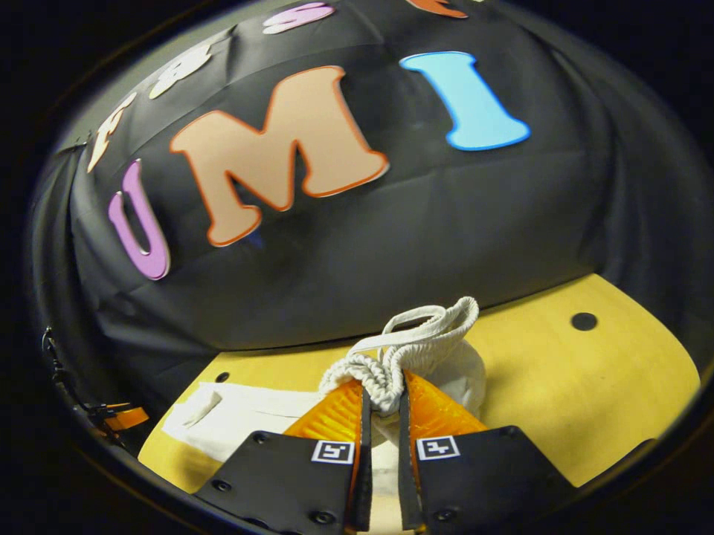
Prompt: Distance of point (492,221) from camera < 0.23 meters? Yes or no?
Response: No

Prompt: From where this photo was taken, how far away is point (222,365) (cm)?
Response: Around 73.2 centimeters.

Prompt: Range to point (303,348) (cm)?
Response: The depth is 67.9 centimeters.

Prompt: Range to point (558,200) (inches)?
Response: Roughly 13.1 inches.

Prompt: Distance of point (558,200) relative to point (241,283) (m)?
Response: About 0.760 meters apart.

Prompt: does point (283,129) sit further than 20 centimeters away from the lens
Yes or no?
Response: Yes

